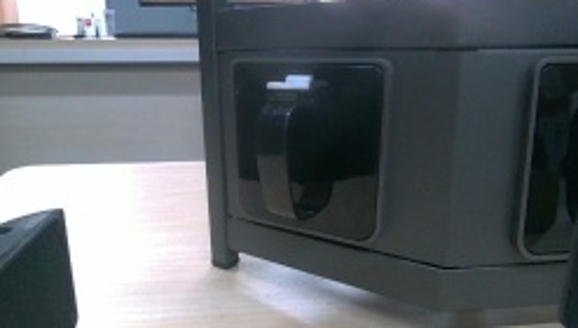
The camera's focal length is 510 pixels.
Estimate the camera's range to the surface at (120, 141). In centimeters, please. 158.5 cm
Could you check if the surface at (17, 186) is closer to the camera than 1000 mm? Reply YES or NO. YES
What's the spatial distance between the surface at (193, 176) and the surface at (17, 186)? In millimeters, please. 145 mm
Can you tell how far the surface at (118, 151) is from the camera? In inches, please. 62.7 in
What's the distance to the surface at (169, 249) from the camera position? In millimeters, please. 287 mm
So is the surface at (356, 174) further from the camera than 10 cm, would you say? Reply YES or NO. YES
